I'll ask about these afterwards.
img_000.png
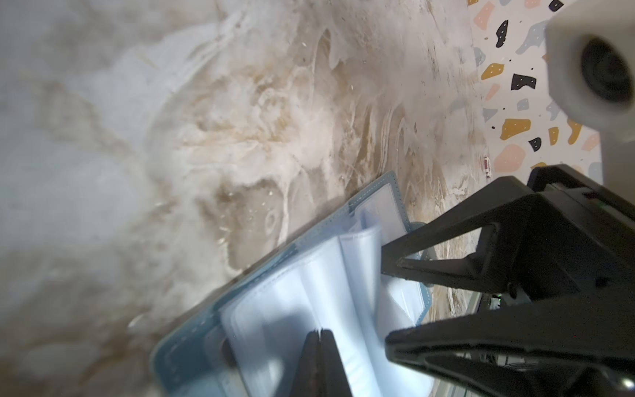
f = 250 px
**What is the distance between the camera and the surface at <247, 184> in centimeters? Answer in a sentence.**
The surface at <247, 184> appears at a camera distance of 9.2 cm.

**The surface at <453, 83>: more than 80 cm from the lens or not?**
nope

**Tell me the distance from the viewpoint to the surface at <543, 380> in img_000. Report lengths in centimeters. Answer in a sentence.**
Looking through the camera, the surface at <543, 380> in img_000 is about 9.3 cm away.

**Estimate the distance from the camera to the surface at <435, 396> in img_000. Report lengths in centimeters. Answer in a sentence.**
The distance between the camera and the surface at <435, 396> in img_000 comes out to 19.8 cm.

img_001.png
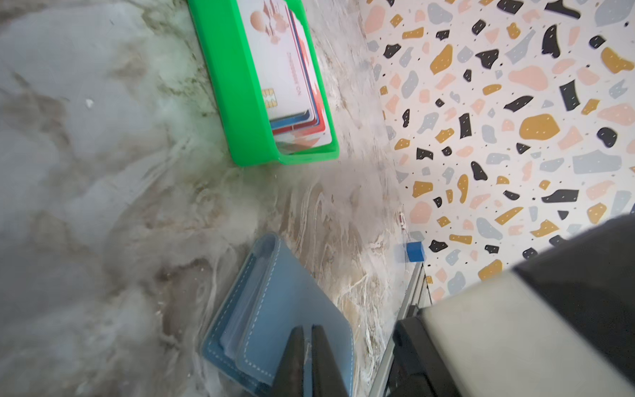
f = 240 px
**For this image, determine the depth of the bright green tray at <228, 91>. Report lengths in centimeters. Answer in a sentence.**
The bright green tray at <228, 91> lies at roughly 13.9 cm from the camera.

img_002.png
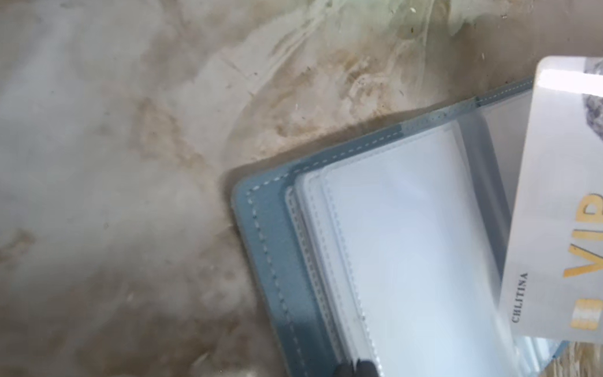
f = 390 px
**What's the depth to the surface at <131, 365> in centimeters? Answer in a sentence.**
The range from the camera to the surface at <131, 365> is 8.8 cm.

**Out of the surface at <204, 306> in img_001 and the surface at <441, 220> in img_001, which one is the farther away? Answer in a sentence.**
Depth comparison of the surface at <204, 306> in img_001 and the surface at <441, 220> in img_001: the farther is the surface at <441, 220> in img_001.

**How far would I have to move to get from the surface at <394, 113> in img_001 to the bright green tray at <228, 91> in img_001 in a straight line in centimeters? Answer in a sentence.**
The Euclidean distance from the surface at <394, 113> in img_001 to the bright green tray at <228, 91> in img_001 measures 59.6 cm.

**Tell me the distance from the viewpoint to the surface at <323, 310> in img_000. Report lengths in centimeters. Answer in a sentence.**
The distance from the camera to the surface at <323, 310> in img_000 is 10.6 cm.

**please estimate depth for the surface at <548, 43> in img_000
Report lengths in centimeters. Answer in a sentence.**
The photo places the surface at <548, 43> in img_000 at a depth of 7.5 cm.

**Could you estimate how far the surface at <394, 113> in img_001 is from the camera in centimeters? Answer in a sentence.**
As far as I can tell, the surface at <394, 113> in img_001 is 65.5 cm from the camera.

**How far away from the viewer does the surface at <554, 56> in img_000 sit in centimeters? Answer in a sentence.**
Looking through the camera, the surface at <554, 56> in img_000 is about 7.6 cm away.

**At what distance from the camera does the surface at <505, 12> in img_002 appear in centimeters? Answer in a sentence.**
Relative to the camera, the surface at <505, 12> in img_002 sits at a depth of 16.2 cm.

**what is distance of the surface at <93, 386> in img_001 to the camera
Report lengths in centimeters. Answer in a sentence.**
The camera is separated from the surface at <93, 386> in img_001 by 7.9 cm.

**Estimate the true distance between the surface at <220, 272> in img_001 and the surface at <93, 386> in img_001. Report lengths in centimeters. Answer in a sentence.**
As the crow flies, the surface at <220, 272> in img_001 to the surface at <93, 386> in img_001 is 6.1 cm.

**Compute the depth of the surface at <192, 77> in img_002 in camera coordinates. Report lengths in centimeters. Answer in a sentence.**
The distance from the camera to the surface at <192, 77> in img_002 is 9.9 cm.

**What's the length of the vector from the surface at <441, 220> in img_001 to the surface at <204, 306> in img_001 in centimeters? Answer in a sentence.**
The surface at <441, 220> in img_001 and the surface at <204, 306> in img_001 sit about 64.1 cm from each other.

